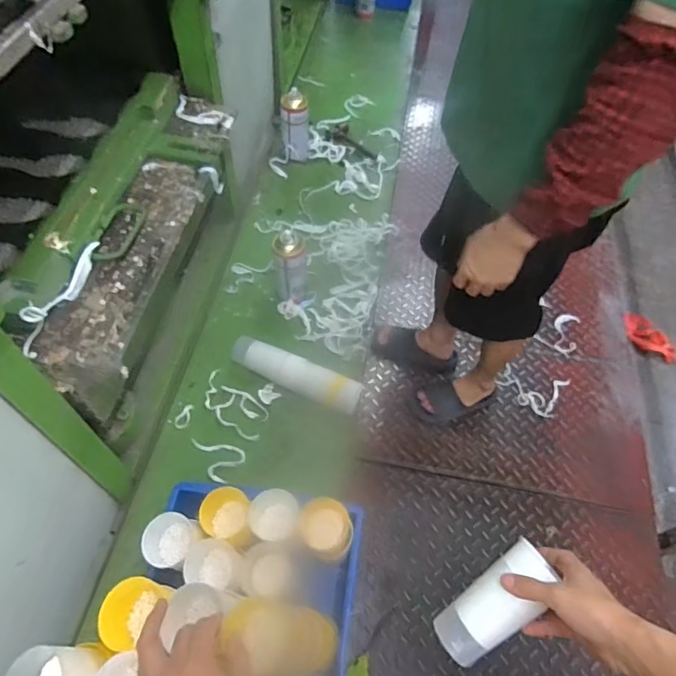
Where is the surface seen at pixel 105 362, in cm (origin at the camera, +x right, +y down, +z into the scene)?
(-26.6, 2.8, 58.0)

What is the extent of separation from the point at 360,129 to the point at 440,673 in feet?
4.26

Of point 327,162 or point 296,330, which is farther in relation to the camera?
point 327,162

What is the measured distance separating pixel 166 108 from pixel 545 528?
118.0 cm

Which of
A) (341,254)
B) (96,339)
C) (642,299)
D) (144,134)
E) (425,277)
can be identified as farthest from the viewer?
(642,299)

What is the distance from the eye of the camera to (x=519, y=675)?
3.418ft

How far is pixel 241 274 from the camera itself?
1064 millimetres

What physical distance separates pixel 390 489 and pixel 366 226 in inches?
24.38

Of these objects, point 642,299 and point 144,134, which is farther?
point 642,299

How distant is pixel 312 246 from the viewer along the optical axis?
112.7 cm

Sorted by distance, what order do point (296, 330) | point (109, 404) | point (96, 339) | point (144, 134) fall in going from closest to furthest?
point (96, 339)
point (109, 404)
point (144, 134)
point (296, 330)

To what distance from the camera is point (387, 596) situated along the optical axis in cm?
108.8

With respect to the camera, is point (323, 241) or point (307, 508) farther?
point (323, 241)

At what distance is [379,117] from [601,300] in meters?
0.88

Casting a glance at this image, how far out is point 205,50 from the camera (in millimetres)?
859

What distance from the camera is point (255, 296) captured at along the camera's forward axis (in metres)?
1.04

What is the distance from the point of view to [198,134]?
0.84 meters

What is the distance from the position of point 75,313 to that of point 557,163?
600 mm

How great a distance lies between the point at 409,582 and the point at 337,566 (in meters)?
0.56

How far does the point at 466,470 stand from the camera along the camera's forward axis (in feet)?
4.10

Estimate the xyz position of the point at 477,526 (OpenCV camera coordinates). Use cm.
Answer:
(32.5, 43.9, 118.0)

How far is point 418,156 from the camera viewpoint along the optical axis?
6.509 ft

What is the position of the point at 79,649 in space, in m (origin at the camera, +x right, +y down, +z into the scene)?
(-0.249, 0.300, 0.488)
